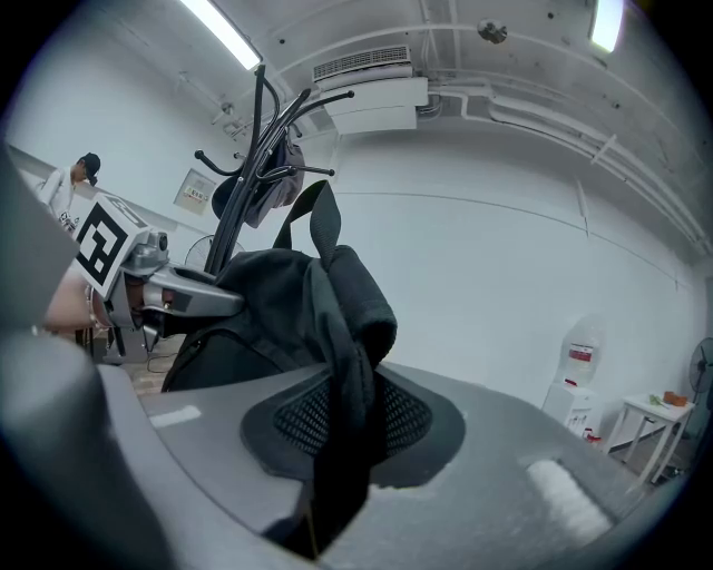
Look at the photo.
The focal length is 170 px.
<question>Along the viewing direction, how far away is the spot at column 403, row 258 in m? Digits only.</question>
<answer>1.23</answer>
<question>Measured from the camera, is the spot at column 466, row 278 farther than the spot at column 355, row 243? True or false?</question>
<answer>false</answer>
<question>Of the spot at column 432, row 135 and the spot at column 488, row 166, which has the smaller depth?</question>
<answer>spot at column 488, row 166</answer>
